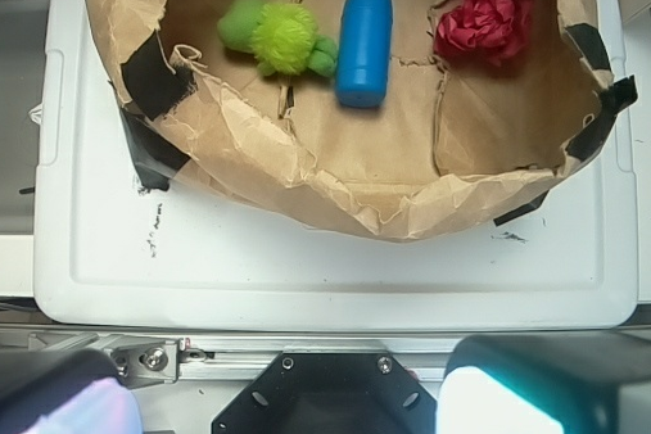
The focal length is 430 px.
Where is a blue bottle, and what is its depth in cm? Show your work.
Location: (364, 26)
Endpoints: (341, 23), (392, 27)
Apparent size = sqrt((392 - 341)^2 + (27 - 23)^2) = 51 px
True size ≈ 3.3 cm
Depth = focal length * true size / apparent size = 430 * 3.3 / 51 = 27.8 cm
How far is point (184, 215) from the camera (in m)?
0.290
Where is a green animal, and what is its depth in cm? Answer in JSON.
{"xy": [277, 36], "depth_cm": 24.5}
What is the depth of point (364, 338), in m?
0.280
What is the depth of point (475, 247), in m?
0.279
